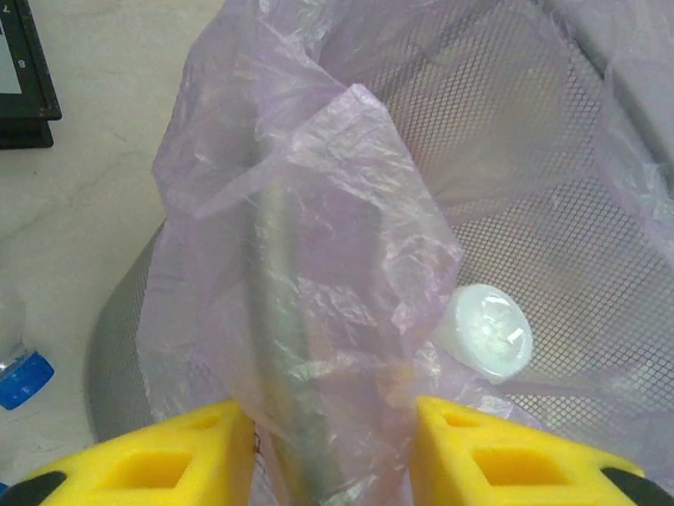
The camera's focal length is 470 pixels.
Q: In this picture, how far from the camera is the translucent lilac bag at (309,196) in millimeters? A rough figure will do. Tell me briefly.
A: About 76 mm.
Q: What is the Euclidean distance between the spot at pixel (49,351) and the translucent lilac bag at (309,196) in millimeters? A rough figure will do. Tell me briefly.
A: 282 mm or so.
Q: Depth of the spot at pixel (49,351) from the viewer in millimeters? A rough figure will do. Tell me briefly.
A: 286 mm.
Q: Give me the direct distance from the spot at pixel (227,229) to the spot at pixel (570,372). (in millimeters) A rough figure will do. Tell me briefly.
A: 232 mm or so.
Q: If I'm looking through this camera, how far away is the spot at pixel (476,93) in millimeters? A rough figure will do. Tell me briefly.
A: 240 mm.
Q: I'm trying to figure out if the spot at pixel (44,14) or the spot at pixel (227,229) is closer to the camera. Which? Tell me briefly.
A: The spot at pixel (227,229), by the look of it.
